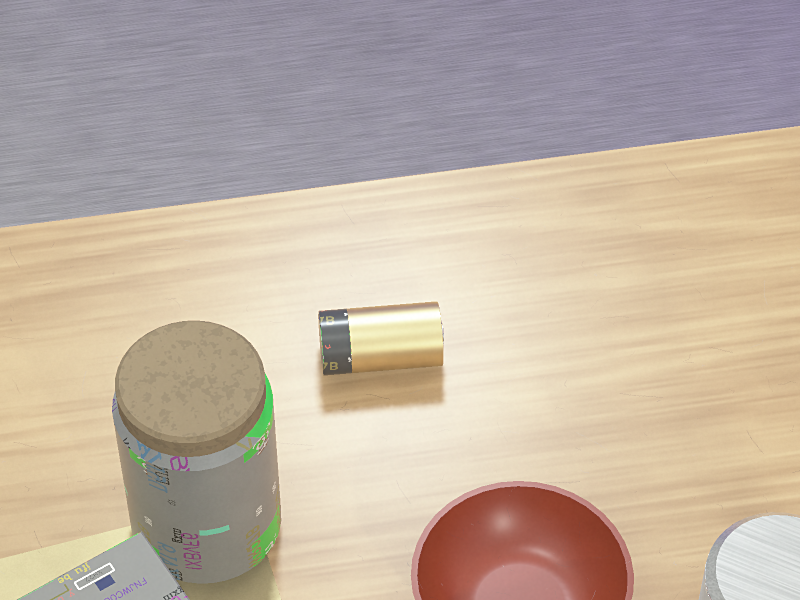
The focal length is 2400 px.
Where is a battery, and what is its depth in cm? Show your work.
Pixel: (381, 338)
Opposite edges: (320, 343), (443, 333)
Apparent span = √((443 - 320)² + (343 - 333)²) = 123 px
Actual span ≈ 6.2 cm
Depth = focal length · actual span / apparent span = 2400 · 6.2 / 123 = 121.0 cm
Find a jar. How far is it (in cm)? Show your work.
Pixel: (198, 449)
Opposite edges: (120, 457), (276, 446)
Apparent span = √((276 - 120)² + (457 - 446)²) = 156 px
Actual span ≈ 7.1 cm
Depth = focal length · actual span / apparent span = 2400 · 7.1 / 156 = 109.2 cm
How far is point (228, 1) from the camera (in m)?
2.609
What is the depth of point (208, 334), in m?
1.087
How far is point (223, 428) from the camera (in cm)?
105.6
